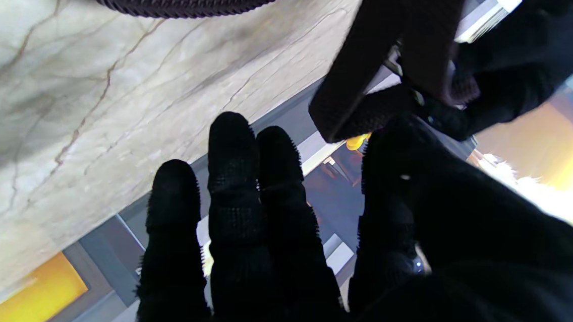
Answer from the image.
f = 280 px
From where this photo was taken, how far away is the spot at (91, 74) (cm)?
16.7 cm
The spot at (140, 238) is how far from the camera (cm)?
39.8 cm
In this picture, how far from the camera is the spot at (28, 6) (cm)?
11.6 cm
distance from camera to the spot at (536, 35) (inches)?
6.6 in
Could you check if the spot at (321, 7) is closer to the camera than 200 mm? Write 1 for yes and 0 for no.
0
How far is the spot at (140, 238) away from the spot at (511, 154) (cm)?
78.1 cm
